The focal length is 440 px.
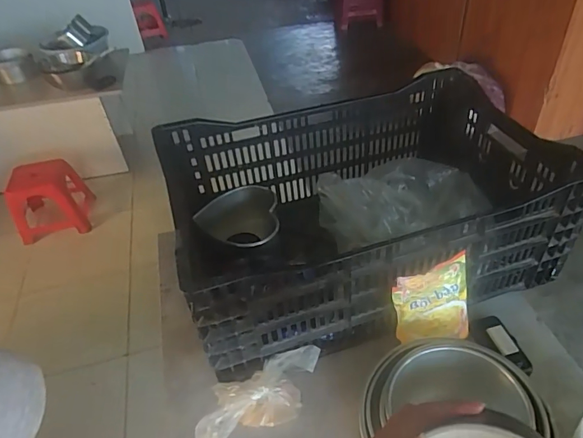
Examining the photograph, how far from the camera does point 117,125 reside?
2.593 m

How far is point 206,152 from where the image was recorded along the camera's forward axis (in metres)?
0.813

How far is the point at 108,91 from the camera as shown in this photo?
1.896 m

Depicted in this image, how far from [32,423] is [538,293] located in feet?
5.469

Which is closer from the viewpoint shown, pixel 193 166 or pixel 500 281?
pixel 500 281

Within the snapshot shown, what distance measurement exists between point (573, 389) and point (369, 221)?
0.418 metres

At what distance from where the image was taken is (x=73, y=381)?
141.8 centimetres

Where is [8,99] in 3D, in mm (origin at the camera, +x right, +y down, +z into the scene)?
(-1190, -500, 2020)

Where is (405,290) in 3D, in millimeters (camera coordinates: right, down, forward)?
(158, 100, 599)

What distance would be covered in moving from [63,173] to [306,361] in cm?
173.4

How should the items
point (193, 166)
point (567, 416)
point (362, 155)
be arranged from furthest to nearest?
point (362, 155) > point (193, 166) > point (567, 416)

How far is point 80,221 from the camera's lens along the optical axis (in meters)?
1.890

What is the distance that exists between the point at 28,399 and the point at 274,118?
617 mm

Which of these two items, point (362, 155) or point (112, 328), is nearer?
point (362, 155)

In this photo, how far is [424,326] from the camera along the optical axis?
0.637 meters

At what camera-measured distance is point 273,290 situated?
1.816 feet

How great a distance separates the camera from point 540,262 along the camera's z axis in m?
0.681

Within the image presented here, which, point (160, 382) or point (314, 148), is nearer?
point (314, 148)

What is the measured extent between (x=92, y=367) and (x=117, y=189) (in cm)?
98.5

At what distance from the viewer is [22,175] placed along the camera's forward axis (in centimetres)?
189.9

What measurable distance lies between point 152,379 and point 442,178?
110.1 centimetres

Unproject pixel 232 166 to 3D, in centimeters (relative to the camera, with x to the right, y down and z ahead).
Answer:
(-10.9, -9.7, 85.9)

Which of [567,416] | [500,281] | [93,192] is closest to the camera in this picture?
[567,416]
